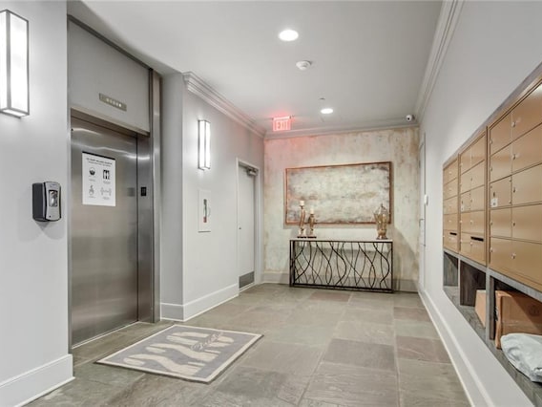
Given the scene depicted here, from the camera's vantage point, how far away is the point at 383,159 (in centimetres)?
575

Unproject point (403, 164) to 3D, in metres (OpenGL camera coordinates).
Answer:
(2.11, 0.62, -5.65)

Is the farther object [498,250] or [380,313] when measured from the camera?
[380,313]

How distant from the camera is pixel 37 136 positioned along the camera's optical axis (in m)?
2.22

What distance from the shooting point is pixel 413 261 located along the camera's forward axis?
5.54 metres

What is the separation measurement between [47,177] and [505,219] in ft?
8.44

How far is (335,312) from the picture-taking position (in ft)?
13.8

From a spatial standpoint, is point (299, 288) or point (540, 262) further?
point (299, 288)

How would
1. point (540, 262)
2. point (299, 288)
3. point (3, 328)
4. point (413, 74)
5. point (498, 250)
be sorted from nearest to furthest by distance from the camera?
point (540, 262) → point (498, 250) → point (3, 328) → point (413, 74) → point (299, 288)

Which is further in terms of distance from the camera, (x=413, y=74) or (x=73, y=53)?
(x=413, y=74)

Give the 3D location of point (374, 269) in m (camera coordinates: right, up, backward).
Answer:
(1.67, -1.07, -5.69)

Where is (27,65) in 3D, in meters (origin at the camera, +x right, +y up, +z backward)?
(-1.49, 0.84, -2.12)

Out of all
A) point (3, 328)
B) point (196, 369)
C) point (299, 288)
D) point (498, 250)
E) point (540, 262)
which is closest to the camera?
point (540, 262)

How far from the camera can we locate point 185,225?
3863 millimetres

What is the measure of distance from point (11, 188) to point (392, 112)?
4.79 m

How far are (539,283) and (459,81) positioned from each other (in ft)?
6.12

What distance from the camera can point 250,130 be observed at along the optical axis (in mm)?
5780

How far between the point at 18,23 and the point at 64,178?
3.15 feet

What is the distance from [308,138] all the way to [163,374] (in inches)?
181

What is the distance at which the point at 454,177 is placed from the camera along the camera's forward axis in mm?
2548

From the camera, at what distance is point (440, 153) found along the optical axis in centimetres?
339

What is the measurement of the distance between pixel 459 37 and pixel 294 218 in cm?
403

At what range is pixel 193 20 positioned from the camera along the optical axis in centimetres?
280
